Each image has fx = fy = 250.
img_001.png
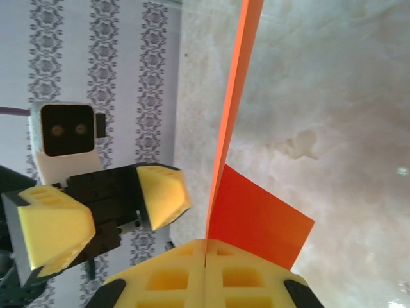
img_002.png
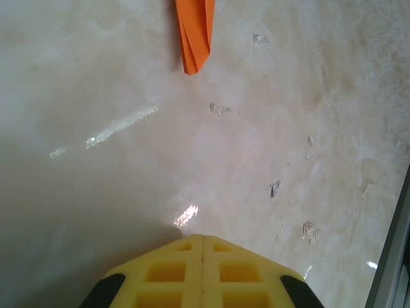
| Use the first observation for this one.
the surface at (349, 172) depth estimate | 18.5 cm. |
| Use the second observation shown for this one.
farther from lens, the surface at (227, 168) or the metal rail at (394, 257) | The metal rail at (394, 257). |
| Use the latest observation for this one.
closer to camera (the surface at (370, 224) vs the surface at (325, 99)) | The surface at (325, 99). |
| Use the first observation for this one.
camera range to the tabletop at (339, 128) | 19.5 cm. |
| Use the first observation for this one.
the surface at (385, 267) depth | 15.8 cm. |
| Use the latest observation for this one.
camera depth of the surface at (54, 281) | 6.8 cm. |
